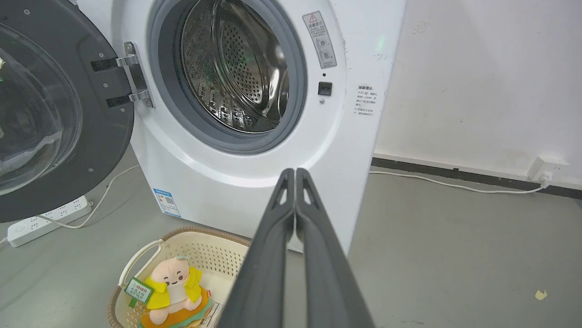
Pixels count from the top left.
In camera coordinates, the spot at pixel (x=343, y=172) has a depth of 427 mm.
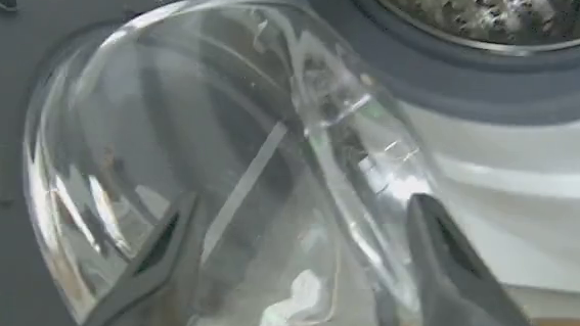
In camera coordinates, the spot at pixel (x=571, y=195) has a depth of 499 mm.
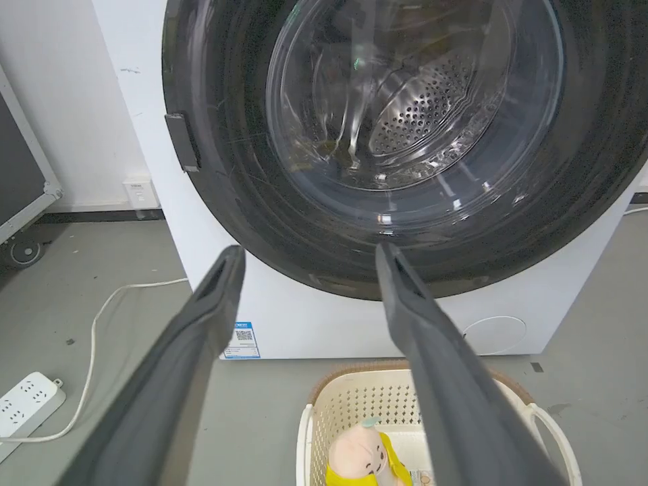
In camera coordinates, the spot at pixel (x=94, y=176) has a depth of 1009 mm.
